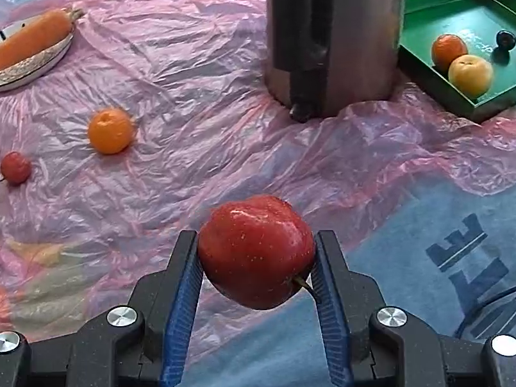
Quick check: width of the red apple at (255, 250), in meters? 0.032 m
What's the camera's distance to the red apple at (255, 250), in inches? 4.0 in
